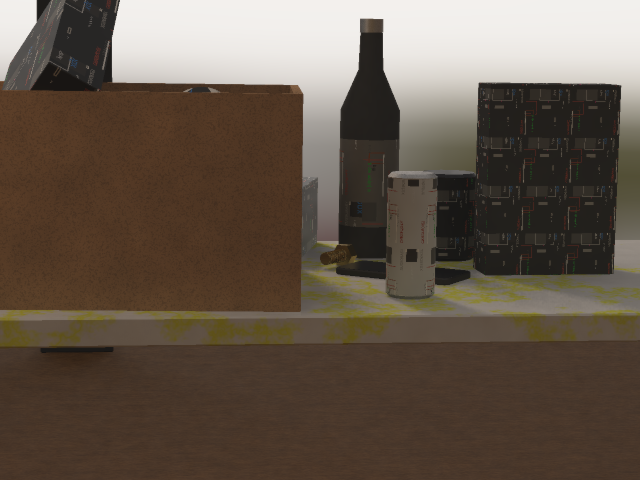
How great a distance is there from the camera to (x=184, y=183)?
145.9 cm

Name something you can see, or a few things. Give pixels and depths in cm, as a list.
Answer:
- can (455, 215): 182.3 cm

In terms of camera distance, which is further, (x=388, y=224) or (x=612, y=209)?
(x=612, y=209)

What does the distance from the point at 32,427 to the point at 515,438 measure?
134.8cm

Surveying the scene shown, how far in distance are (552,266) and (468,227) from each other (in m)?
0.139

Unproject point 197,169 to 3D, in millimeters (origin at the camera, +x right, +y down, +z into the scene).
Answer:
(-122, -70, 1457)

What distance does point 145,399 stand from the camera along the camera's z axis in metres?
4.428

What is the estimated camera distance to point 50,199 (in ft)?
4.779

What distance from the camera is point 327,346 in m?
5.233

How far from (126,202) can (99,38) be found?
18.3 centimetres

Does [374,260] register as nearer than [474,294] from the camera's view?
No

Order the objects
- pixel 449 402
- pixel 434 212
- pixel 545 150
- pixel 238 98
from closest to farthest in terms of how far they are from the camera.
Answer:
1. pixel 238 98
2. pixel 434 212
3. pixel 545 150
4. pixel 449 402

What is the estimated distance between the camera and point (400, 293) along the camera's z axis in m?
1.559

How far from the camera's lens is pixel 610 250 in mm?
1747

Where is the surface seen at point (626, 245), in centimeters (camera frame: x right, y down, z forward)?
(42.1, 0.8, 200.6)

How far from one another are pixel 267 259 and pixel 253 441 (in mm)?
2567

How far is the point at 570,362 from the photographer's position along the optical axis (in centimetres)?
502.5

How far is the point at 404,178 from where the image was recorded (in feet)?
5.057
